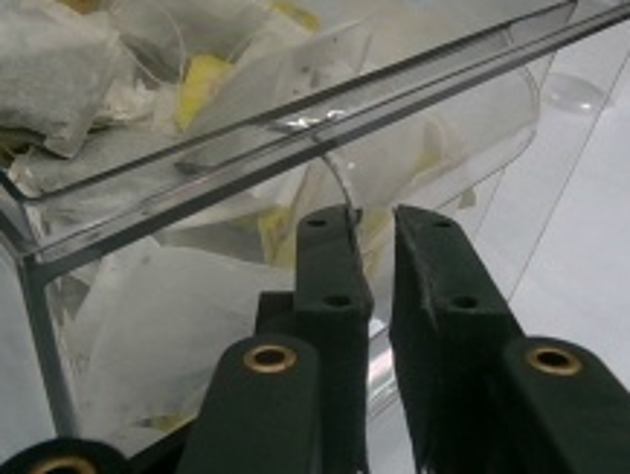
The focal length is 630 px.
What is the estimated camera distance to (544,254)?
0.250m

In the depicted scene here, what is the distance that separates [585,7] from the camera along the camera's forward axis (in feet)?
0.500

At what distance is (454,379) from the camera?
0.077 meters

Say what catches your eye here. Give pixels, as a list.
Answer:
- tea bags (15, 62)

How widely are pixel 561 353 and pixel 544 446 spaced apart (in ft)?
0.047

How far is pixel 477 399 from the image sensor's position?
0.254 ft

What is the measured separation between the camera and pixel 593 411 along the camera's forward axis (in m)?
0.062

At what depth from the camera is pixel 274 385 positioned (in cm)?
6.5

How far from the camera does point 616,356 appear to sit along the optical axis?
0.215 metres

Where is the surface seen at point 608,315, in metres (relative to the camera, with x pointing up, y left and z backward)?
(-0.028, -0.106, -0.229)

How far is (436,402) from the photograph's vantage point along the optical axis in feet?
0.256

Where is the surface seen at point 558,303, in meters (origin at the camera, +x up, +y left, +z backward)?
(-0.024, -0.089, -0.231)
